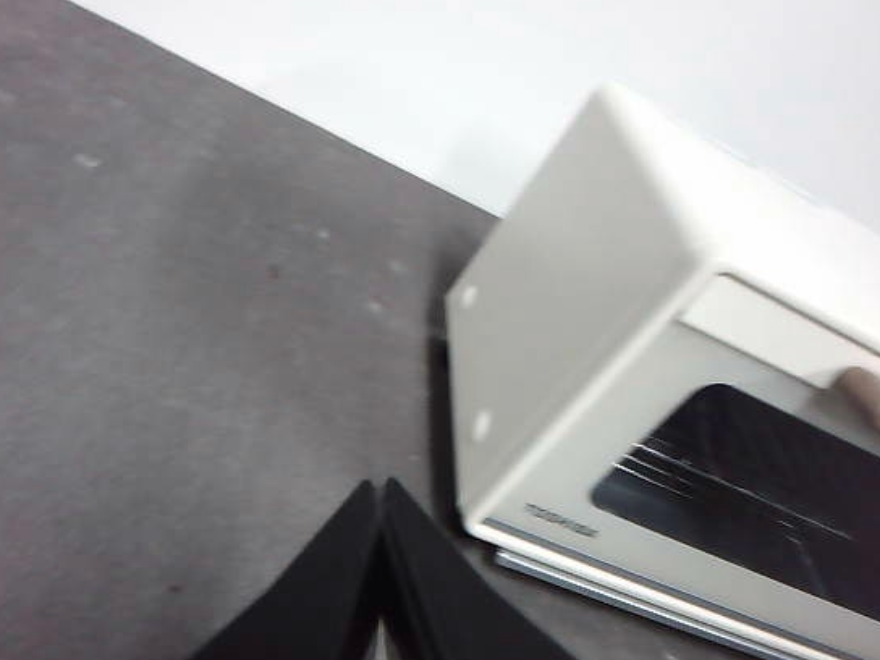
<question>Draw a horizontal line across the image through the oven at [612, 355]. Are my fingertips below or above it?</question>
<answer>Below</answer>
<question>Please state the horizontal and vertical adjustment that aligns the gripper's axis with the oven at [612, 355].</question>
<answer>Right: 9.3 cm, then down: 4.6 cm</answer>
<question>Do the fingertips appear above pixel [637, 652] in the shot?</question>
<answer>Yes</answer>
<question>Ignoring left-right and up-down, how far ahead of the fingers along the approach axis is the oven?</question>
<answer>Roughly 17.1 cm</answer>
